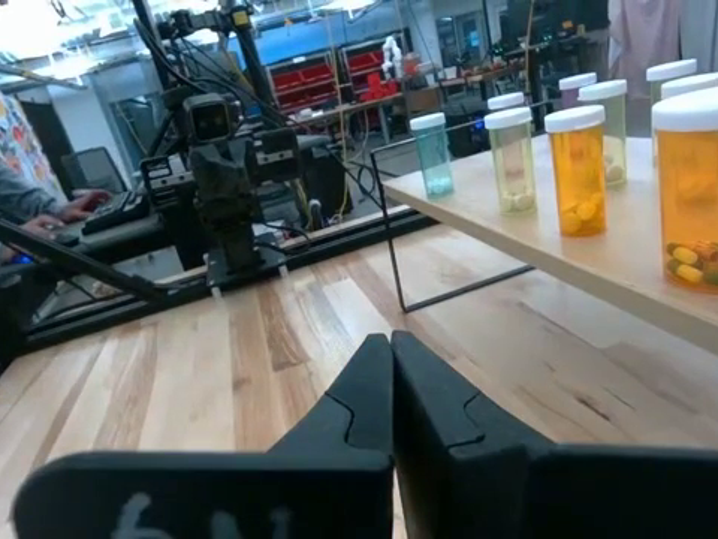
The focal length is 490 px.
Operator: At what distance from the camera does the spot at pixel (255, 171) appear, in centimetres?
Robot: 59.7 cm.
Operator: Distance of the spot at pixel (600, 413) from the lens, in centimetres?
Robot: 32.5 cm.
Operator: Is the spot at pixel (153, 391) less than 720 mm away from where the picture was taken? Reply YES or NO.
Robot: YES.
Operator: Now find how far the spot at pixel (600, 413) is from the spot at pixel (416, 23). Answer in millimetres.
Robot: 3800 mm.
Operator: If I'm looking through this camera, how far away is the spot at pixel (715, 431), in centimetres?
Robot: 29.2 cm.
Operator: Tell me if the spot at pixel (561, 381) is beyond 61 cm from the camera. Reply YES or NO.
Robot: NO.
